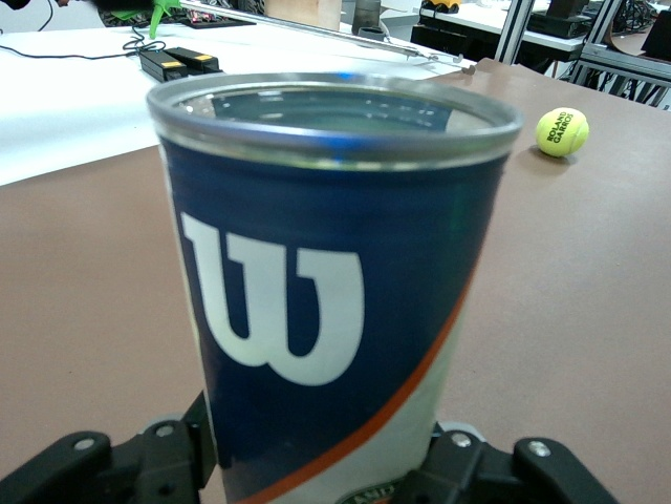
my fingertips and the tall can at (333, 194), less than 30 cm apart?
Yes
